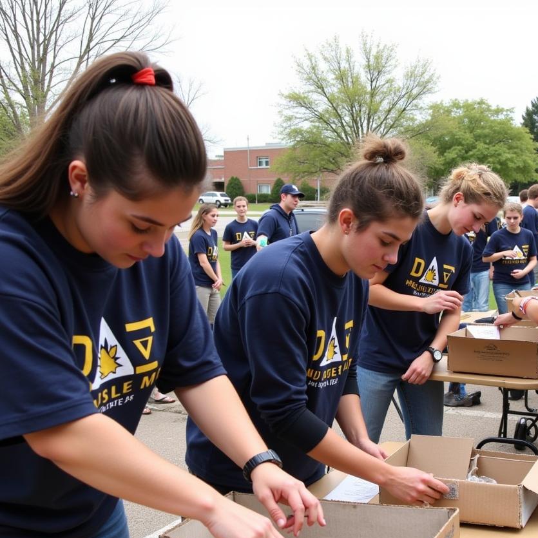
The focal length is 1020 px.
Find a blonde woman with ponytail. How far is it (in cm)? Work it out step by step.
Location: (422, 305)
Opposite edges: (375, 440), (472, 163)
Size in the image = sqrt((472 - 375)^2 + (440 - 163)^2) = 293 px
Actual size ≈ 99.3 cm
Depth = focal length * actual size / size in the image = 1020 * 99.3 / 293 = 345.7 cm
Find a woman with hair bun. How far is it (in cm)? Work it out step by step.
Location: (315, 334)
Opposite edges: (247, 489), (371, 136)
Size in the image = sqrt((371 - 247)^2 + (489 - 136)^2) = 374 px
Actual size ≈ 89.1 cm
Depth = focal length * actual size / size in the image = 1020 * 89.1 / 374 = 243.0 cm
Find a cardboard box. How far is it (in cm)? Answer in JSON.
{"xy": [495, 465], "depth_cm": 274.5}
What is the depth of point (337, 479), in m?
2.67
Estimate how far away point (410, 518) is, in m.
2.16
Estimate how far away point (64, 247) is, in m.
1.91
